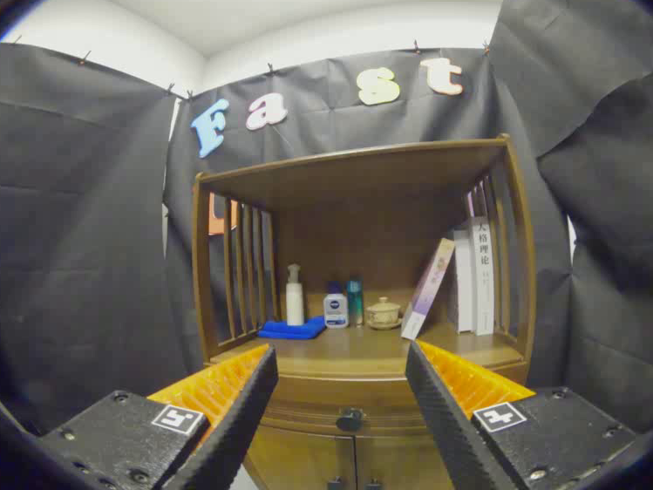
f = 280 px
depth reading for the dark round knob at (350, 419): 32.6 centimetres
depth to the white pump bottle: 71.7 centimetres
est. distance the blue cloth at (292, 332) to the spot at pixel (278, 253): 28.0 centimetres
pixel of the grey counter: Not in view
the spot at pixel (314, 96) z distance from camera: 125.8 centimetres
